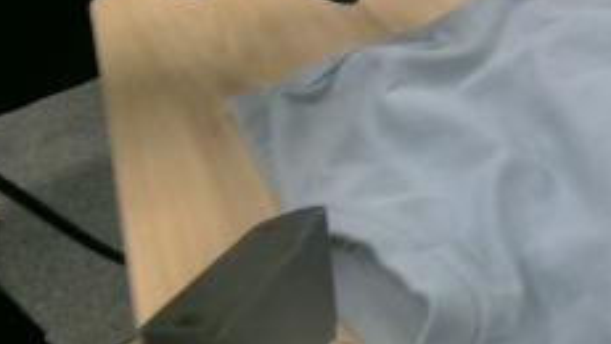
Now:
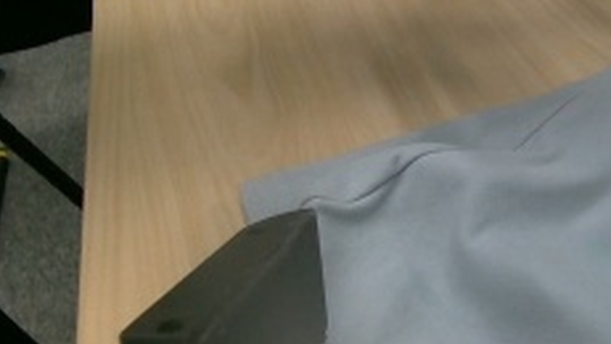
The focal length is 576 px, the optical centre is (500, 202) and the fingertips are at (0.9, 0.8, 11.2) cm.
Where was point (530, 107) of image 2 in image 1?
[427, 20]
